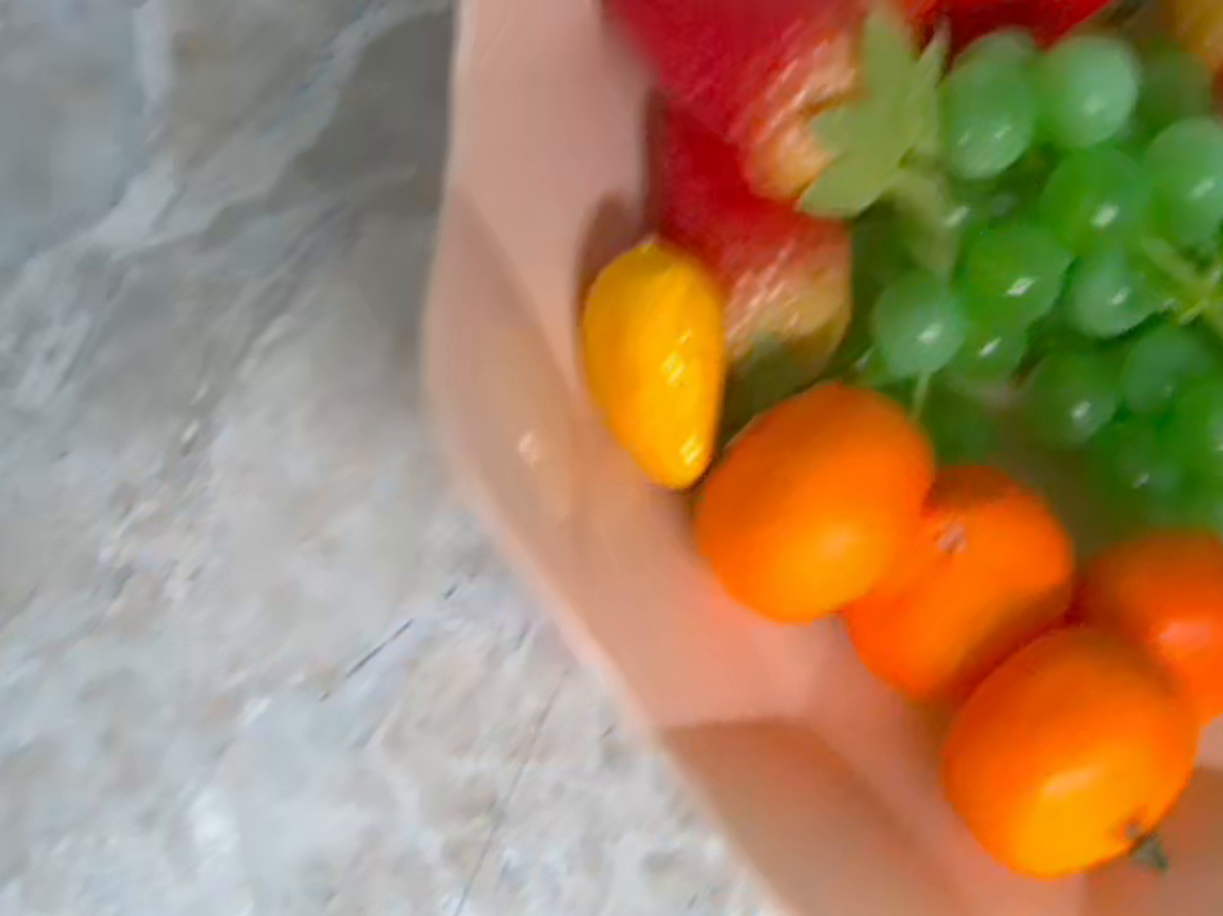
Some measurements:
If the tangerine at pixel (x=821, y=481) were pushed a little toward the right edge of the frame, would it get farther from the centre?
yes
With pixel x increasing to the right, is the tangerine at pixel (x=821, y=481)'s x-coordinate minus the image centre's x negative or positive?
positive
